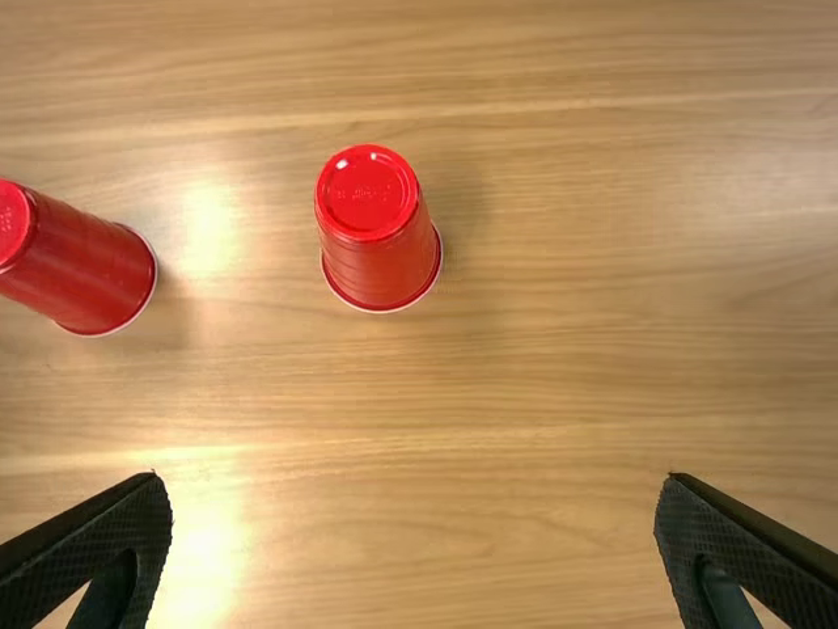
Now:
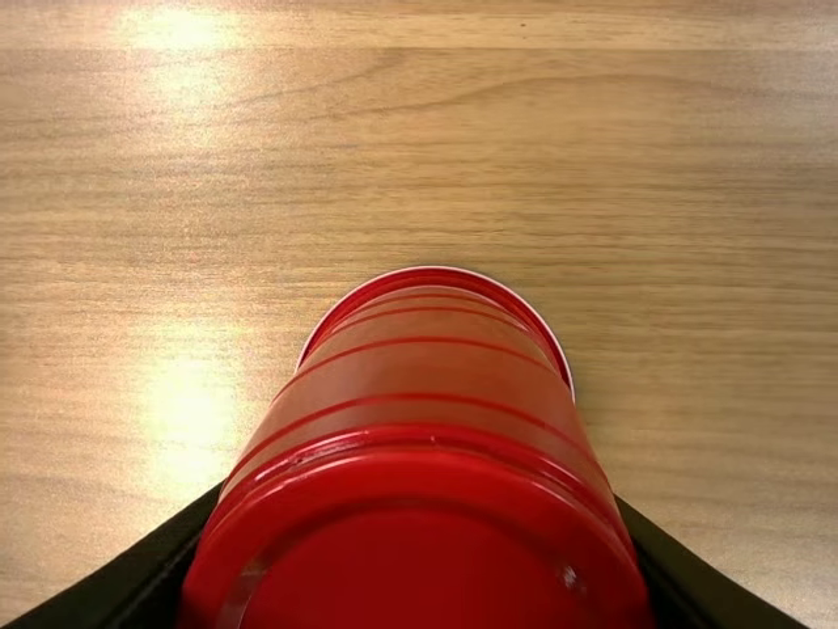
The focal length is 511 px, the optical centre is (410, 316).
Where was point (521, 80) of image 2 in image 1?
[405, 128]
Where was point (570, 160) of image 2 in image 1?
[426, 154]
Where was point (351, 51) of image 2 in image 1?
[340, 124]
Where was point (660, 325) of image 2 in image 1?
[470, 210]
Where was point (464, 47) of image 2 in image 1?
[382, 119]
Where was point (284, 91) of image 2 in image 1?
[315, 138]
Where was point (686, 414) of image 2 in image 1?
[486, 245]
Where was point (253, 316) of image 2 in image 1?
[303, 221]
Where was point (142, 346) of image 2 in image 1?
[254, 238]
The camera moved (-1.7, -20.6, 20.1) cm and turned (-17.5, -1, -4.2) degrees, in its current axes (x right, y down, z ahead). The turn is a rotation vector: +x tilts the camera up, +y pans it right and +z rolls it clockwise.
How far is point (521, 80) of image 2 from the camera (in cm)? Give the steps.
Same point in image 1: (405, 128)
Lens distortion: small
With the camera's turn undone = (405, 128) rotated by (17.5, 1, 4.2) degrees = (437, -78)
Shift in y = -78 - 80 = -158 px
Pixels from centre = -78 - 316 = -394 px
Depth = (focal length * move down - pixels from centre * move ahead) / shift = (511 * (-20.6) - (-394) * 20.1) / (-158) = (-10526.6 - (-7919.4)) / (-158) = -2607.2 / (-158) = 16.5 cm
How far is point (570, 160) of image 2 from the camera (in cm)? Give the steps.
Same point in image 1: (426, 154)
Lens distortion: small
With the camera's turn undone = (426, 154) rotated by (17.5, 1, 4.2) degrees = (459, -41)
Shift in y = -41 - 160 = -201 px
Pixels from centre = -41 - 316 = -357 px
Depth = (focal length * move down - pixels from centre * move ahead) / shift = (511 * (-20.6) - (-357) * 20.1) / (-201) = (-10526.6 - (-7175.7)) / (-201) = -3350.9 / (-201) = 16.7 cm
